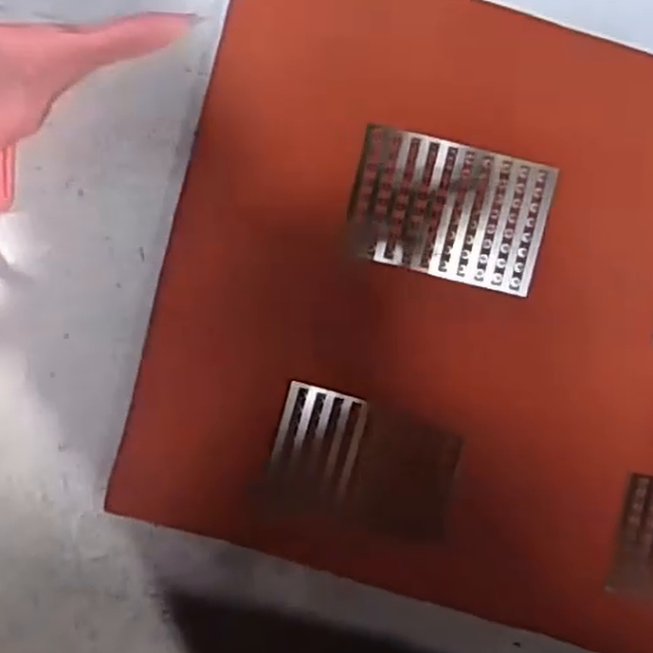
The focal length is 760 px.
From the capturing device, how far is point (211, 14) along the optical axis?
0.34 metres

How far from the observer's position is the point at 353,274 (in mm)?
340

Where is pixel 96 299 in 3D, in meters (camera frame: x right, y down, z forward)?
(-0.104, -0.012, 0.350)

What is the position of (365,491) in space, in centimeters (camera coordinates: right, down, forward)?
(1.8, 7.8, 35.1)

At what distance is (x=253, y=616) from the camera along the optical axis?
0.35 metres

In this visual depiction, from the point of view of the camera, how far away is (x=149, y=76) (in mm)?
341

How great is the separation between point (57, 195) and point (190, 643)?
214 mm

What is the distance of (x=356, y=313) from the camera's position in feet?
1.13

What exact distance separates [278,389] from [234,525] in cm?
6.7

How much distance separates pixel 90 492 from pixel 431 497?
158 millimetres

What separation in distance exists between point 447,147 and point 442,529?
6.80 inches

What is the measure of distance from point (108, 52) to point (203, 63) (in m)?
0.04

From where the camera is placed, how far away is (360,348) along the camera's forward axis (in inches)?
13.67

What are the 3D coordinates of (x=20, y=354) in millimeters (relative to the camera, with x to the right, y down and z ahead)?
(-139, 13, 353)

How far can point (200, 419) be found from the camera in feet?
1.15

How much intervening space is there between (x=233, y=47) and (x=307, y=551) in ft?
0.75

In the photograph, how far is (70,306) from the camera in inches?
13.82

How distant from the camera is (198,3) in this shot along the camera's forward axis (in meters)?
0.34
